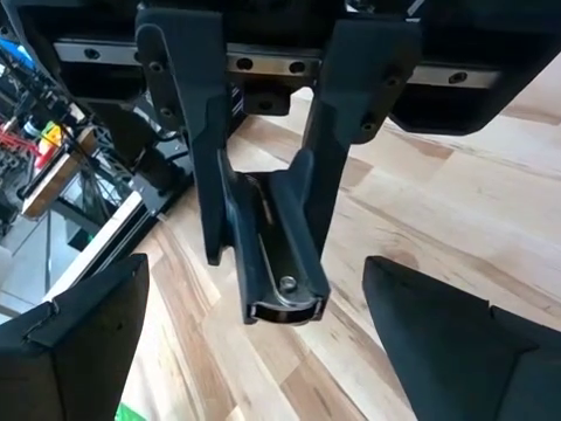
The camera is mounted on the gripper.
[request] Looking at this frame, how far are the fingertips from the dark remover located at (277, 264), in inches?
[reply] Close to 0.5in.
